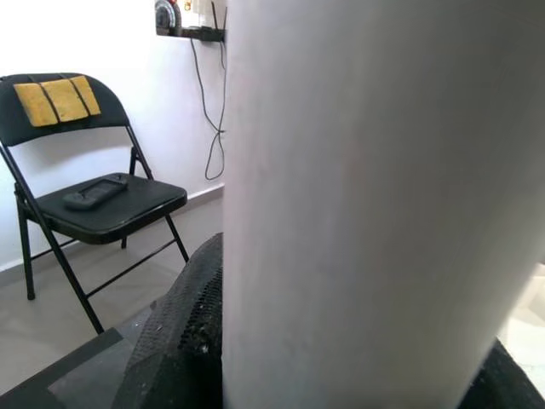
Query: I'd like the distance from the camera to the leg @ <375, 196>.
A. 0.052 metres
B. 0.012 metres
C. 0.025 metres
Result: A.
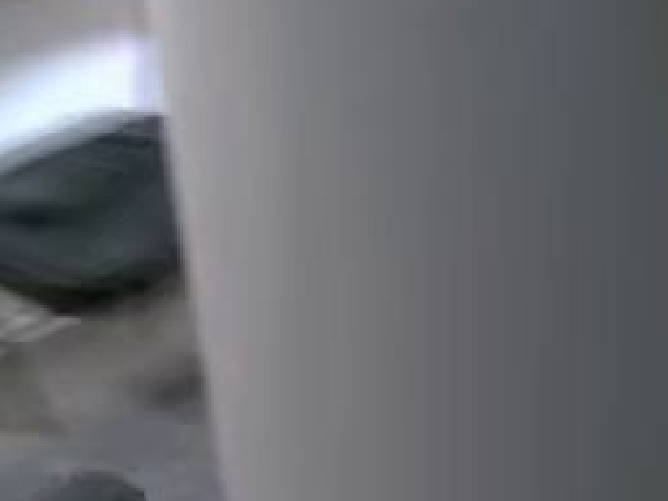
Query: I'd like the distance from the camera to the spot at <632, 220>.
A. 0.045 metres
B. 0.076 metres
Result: A.
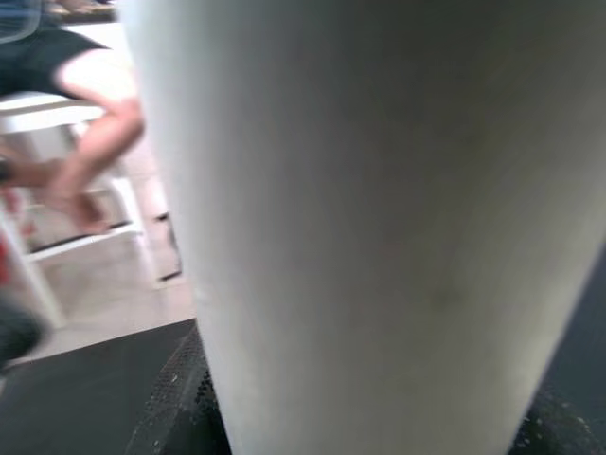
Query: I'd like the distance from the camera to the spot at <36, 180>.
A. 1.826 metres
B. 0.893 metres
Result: B.
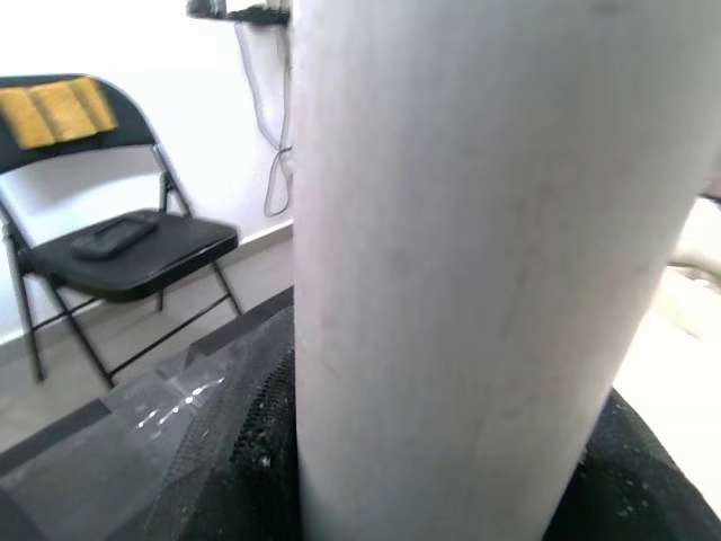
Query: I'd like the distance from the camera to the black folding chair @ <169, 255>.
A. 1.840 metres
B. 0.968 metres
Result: B.
